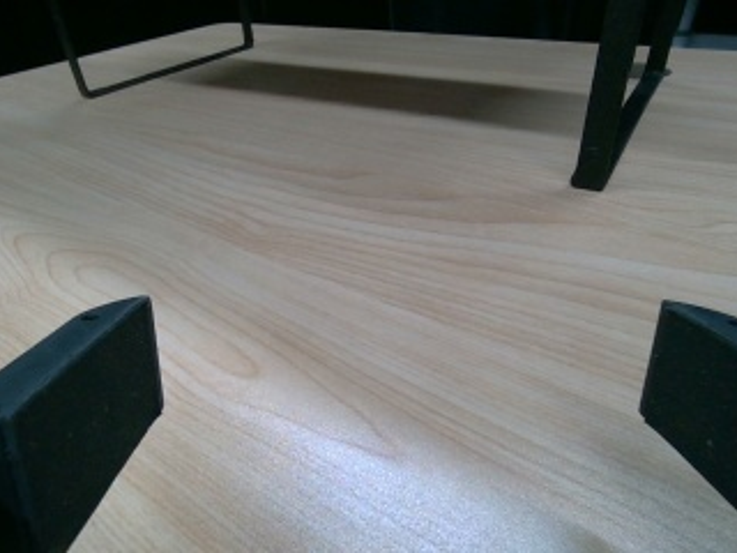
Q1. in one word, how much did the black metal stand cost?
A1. unknown

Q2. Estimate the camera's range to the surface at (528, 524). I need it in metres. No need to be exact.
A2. The camera is 0.15 meters from the surface at (528, 524).

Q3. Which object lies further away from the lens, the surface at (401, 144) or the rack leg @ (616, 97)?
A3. The surface at (401, 144) is more distant.

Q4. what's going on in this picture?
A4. two dark gripper fingers are spread apart over a light wood-grain surface, with the thin black legs of some kind of stand further back.

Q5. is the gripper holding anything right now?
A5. no, there's nothing between its fingers.

